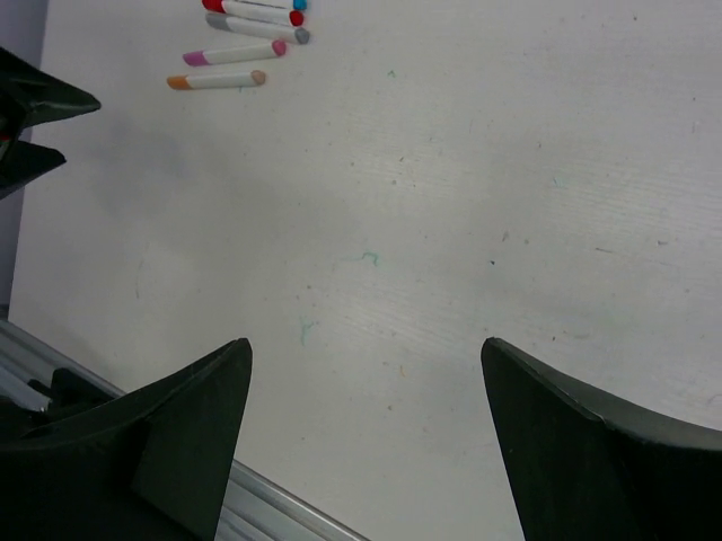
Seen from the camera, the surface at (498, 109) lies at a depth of 12.4 inches.
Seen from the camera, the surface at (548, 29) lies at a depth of 11.7 inches.
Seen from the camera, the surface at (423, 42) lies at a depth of 13.3 inches.
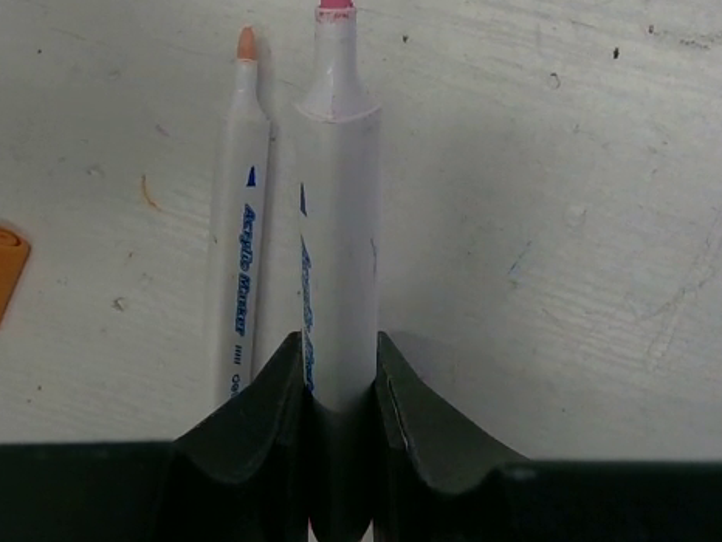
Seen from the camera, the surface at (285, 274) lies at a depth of 6.0 inches.
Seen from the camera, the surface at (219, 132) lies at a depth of 5.7 inches.
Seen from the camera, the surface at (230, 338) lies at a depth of 6.0 inches.
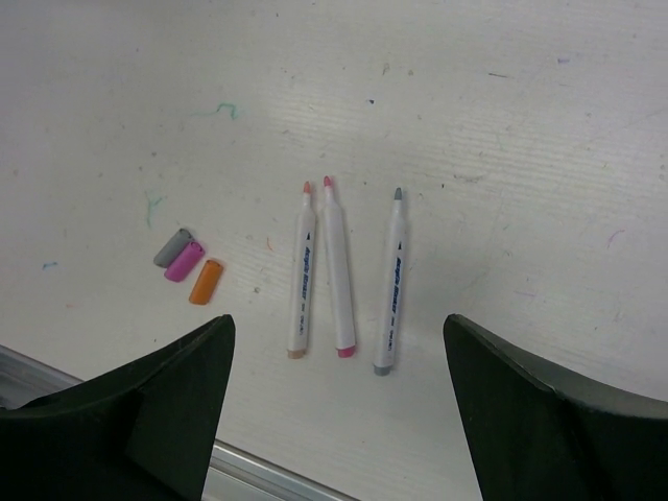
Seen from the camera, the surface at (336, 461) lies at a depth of 10.6 inches.
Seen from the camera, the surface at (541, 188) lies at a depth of 8.8 inches.
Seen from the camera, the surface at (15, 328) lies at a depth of 13.5 inches.
